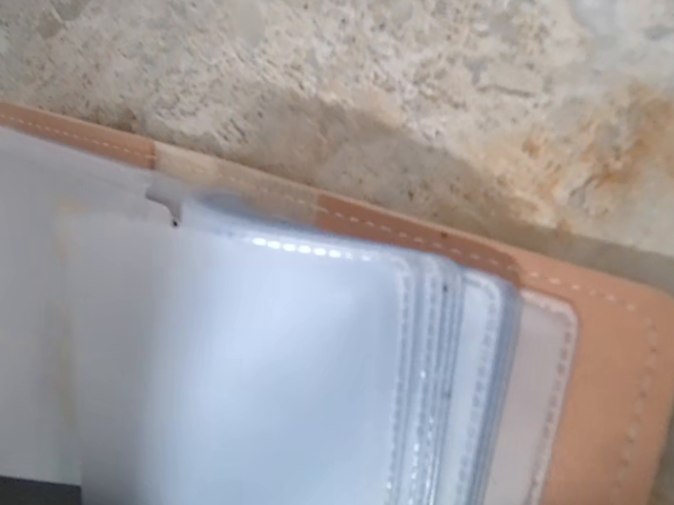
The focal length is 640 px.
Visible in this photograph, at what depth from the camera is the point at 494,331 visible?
0.09 meters

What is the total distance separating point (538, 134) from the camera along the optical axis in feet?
0.29

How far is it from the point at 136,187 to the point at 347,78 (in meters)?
0.06

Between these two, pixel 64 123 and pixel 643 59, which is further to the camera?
pixel 64 123

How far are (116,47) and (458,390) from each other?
0.10m

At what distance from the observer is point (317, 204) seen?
0.11m

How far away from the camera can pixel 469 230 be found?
0.311 feet

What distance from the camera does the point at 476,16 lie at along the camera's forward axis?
0.305 ft

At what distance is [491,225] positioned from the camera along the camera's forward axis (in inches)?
3.65

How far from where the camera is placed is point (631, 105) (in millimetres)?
79

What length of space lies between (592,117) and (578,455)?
4.3 centimetres

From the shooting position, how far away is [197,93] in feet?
0.43

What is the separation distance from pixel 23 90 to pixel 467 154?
12.1cm

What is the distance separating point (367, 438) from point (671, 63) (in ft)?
0.23

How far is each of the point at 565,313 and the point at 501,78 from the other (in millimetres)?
33

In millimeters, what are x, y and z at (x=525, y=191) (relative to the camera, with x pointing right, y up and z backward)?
(27, 8, -89)

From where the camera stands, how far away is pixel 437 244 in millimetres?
98

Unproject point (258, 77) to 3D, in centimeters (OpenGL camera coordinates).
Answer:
(-1.3, 2.9, -12.0)

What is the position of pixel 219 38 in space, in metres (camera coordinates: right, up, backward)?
(-0.021, 0.037, -0.126)
